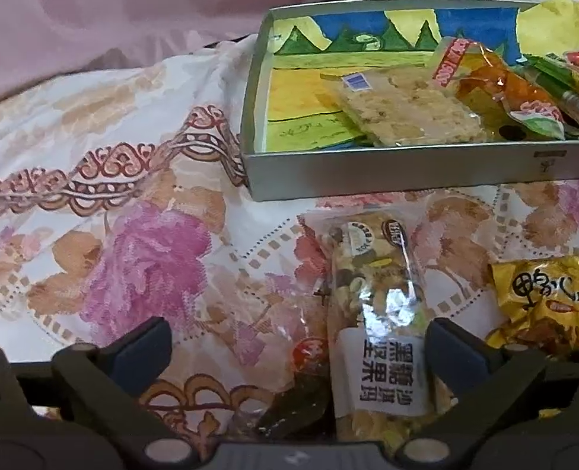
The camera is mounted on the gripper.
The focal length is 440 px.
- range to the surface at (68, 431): 6 cm
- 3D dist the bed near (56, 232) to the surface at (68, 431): 22 cm
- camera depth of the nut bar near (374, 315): 17 cm
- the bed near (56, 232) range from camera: 25 cm
